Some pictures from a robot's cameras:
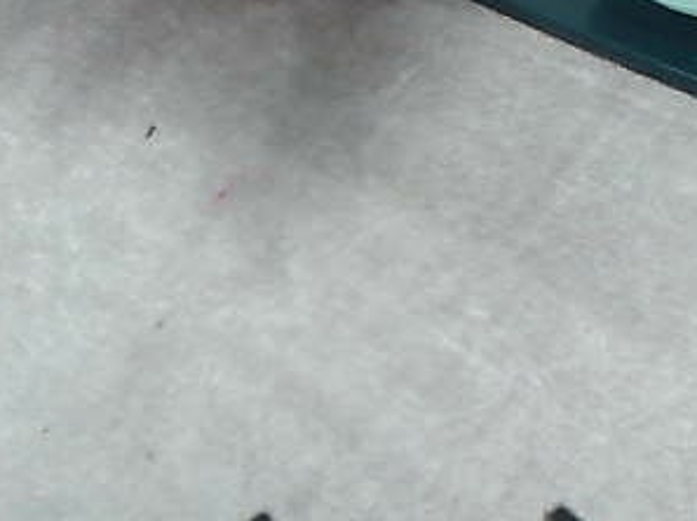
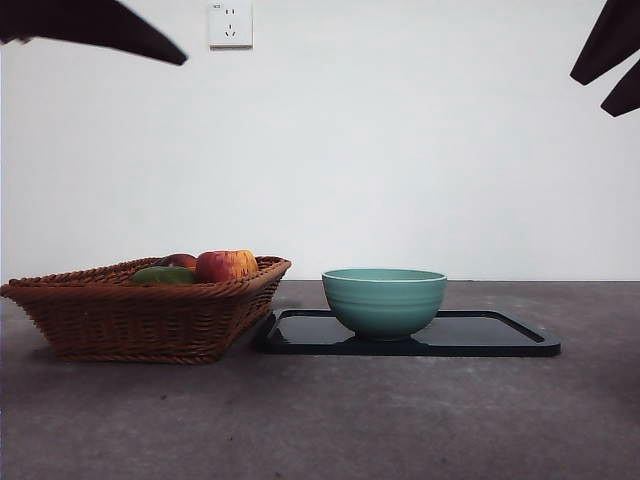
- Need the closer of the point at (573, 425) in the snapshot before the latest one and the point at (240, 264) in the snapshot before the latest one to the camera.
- the point at (573, 425) in the snapshot before the latest one
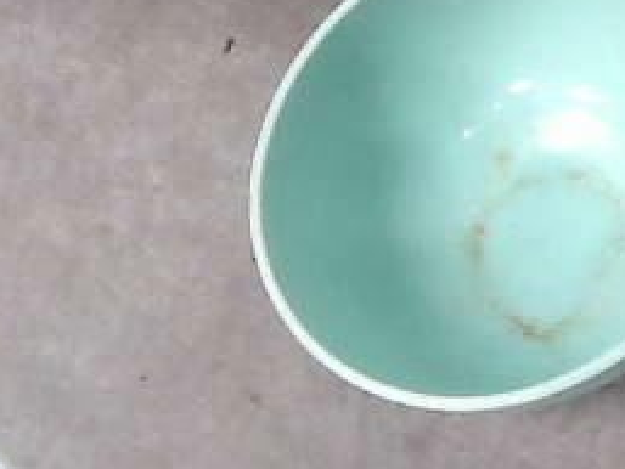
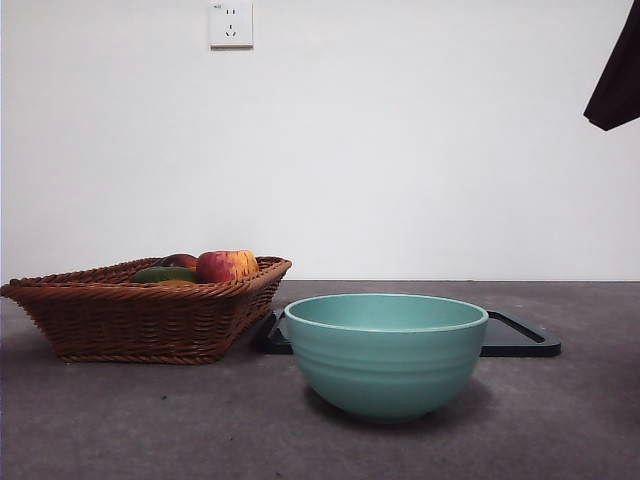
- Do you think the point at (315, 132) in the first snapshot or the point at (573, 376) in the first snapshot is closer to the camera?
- the point at (573, 376) in the first snapshot
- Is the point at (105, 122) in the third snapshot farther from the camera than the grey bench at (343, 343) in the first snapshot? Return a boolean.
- true
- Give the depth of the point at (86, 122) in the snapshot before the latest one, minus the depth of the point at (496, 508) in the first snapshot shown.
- 9.7 centimetres
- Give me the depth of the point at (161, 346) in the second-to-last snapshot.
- ~33.9 centimetres
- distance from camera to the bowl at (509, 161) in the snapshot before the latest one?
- ~30.2 centimetres
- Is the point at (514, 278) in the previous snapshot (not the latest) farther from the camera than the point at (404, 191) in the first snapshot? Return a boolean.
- false
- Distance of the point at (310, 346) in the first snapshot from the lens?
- ~32.9 centimetres
